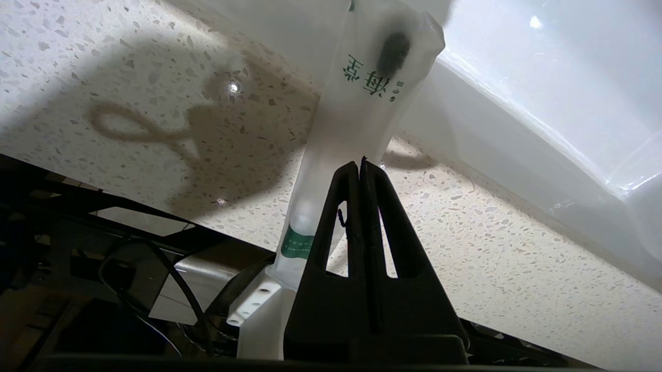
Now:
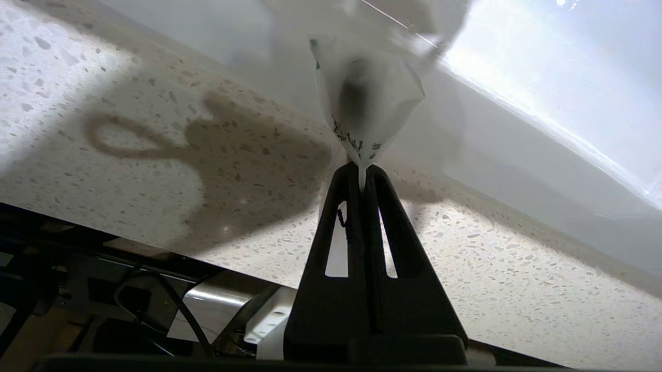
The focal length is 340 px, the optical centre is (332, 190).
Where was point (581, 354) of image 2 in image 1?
[548, 329]
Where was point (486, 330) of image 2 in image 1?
[463, 303]
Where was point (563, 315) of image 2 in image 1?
[534, 285]
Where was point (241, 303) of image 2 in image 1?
[227, 277]
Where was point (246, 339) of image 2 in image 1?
[228, 321]
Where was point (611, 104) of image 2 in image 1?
[577, 95]
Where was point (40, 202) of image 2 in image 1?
[40, 153]
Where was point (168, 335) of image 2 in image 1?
[150, 315]
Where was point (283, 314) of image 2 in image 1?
[269, 291]
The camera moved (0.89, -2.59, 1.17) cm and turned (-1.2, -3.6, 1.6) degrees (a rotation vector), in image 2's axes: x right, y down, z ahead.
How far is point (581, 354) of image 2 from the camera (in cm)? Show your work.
Same point in image 1: (548, 329)
Lens distortion: small
Without the rotation = (548, 329) rotated by (1.2, 3.6, -1.6) degrees = (581, 320)
Disparity in y = 320 - 354 = -34 px
Pixels from centre = 320 - 190 = 130 px
Depth = (focal length * move down - pixels from centre * move ahead) / disparity = (340 * (-2.59) - 130 * 1.17) / (-34) = (-880.6 - 152.1) / (-34) = -1032.7 / (-34) = 30.4 cm
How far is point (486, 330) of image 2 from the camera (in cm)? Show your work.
Same point in image 1: (463, 303)
Lens distortion: small
Without the rotation = (463, 303) rotated by (1.2, 3.6, -1.6) degrees = (490, 294)
Disparity in y = 294 - 330 = -36 px
Pixels from centre = 294 - 190 = 104 px
Depth = (focal length * move down - pixels from centre * move ahead) / disparity = (340 * (-2.59) - 104 * 1.17) / (-36) = (-880.6 - 121.68) / (-36) = -1002.28 / (-36) = 27.8 cm
